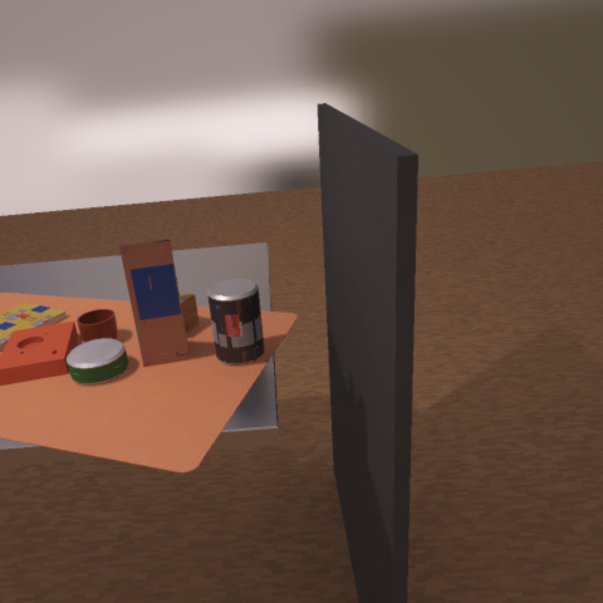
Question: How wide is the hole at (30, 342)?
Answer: 42 millimetres

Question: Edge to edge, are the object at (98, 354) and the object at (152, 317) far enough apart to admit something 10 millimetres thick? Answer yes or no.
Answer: yes

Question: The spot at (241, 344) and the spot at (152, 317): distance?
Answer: 136 millimetres

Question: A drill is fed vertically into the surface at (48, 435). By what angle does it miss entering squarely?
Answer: 0°

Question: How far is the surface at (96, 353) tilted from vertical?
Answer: 90°

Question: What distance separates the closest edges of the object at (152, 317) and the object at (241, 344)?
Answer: 41 millimetres

